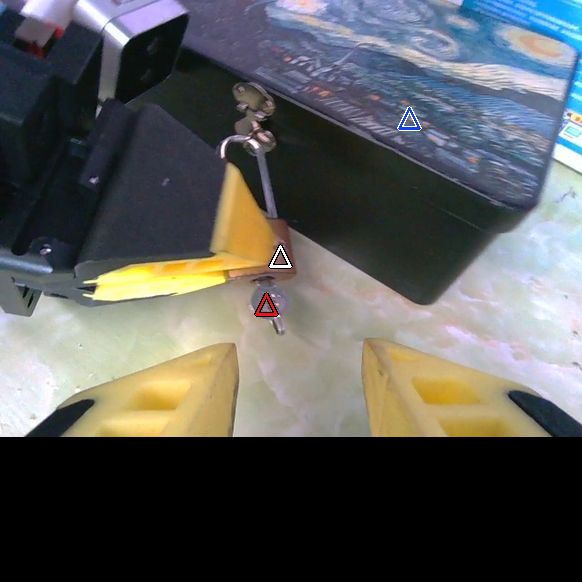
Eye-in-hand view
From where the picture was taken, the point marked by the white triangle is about 0.15 meters away.
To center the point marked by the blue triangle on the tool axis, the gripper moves 0.05 meters right and 0.05 meters up.
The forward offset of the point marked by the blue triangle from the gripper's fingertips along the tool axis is 0.09 meters.
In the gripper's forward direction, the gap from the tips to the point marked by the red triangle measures 0.05 meters.
